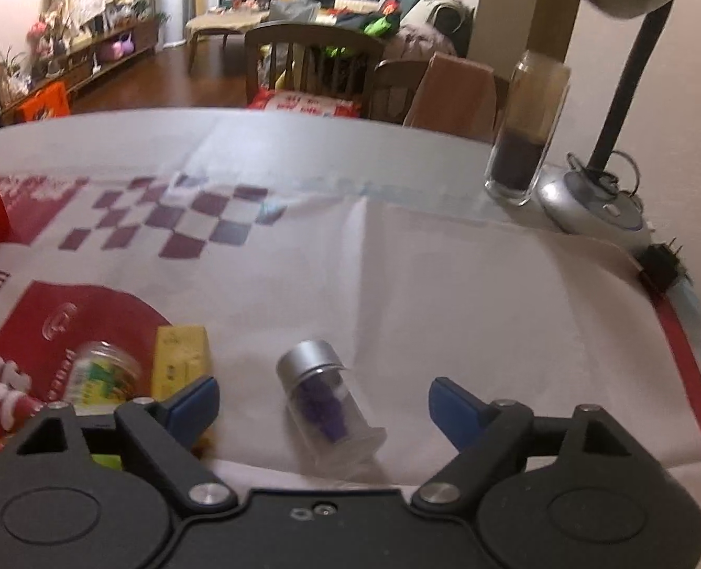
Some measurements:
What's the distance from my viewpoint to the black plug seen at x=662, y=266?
34.5 cm.
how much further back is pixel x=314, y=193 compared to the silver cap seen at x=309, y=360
17.3 cm.
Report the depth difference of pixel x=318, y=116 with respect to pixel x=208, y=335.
28.1 cm.
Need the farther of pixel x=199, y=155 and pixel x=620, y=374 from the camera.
Pixel x=199, y=155.
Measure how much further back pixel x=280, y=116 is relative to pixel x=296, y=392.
31.9 cm.
